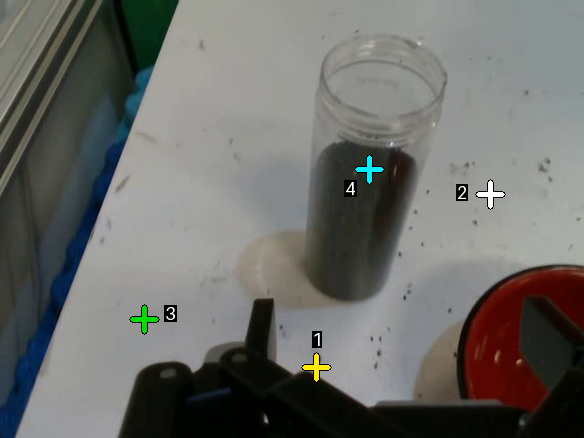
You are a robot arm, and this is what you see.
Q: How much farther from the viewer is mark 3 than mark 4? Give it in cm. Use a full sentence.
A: The range offset of mark 3 beyond mark 4 is 10.3 cm.
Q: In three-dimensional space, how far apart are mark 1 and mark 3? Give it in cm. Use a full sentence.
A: The segment joining mark 1 and mark 3 has a length of 12.5 cm.
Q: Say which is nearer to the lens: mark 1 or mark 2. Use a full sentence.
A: For mark 1 versus mark 2, closer to the camera is mark 1.
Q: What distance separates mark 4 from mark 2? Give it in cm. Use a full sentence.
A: Mark 4 and mark 2 sit about 21.2 cm from each other.
